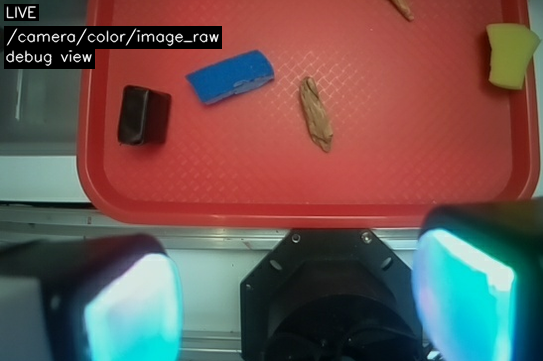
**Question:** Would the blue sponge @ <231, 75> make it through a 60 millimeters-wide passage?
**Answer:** yes

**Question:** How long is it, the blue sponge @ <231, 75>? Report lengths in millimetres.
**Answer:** 70

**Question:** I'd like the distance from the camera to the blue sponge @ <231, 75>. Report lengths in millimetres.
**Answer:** 282

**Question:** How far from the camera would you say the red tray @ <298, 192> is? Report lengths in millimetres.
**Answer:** 298

